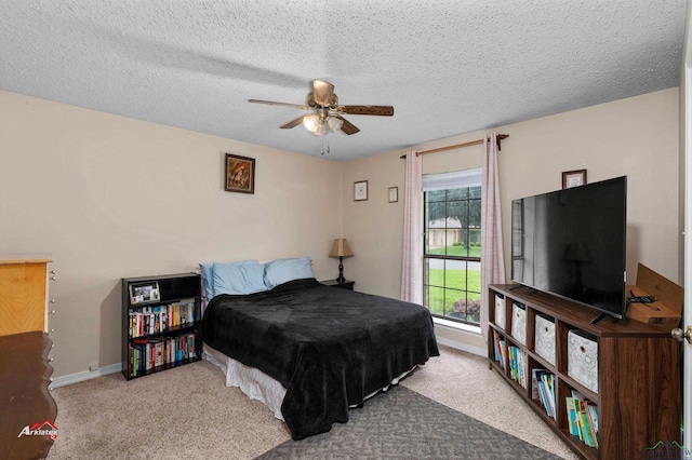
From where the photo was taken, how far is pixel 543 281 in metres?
2.54

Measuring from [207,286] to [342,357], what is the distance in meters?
1.87

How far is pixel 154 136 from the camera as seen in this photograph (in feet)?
10.9

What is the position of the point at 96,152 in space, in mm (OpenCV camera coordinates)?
(-2309, -716, 2998)

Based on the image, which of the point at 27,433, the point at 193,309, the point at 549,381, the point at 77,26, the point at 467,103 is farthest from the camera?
the point at 193,309

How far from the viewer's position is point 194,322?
334 cm

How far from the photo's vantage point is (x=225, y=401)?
2.55m

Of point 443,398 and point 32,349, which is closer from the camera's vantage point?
point 32,349

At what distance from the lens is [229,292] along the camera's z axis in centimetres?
341

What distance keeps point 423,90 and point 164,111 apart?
2.35 m

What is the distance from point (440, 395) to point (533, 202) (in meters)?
1.78

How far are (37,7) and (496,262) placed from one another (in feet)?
12.6

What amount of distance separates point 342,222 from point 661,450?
13.2 feet

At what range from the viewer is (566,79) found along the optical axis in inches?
92.3

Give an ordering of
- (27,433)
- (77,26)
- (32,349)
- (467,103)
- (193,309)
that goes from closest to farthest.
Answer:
(27,433) < (32,349) < (77,26) < (467,103) < (193,309)

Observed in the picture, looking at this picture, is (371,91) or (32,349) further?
(371,91)

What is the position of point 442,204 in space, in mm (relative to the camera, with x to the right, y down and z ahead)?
(1215, -319, 4062)

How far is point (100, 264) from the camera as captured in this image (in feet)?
9.93

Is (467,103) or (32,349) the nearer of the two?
(32,349)

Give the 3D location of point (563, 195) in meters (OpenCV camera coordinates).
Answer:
(1.58, -0.25, 2.35)

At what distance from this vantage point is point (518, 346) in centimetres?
259

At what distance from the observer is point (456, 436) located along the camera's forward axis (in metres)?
2.12

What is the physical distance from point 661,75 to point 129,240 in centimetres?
459
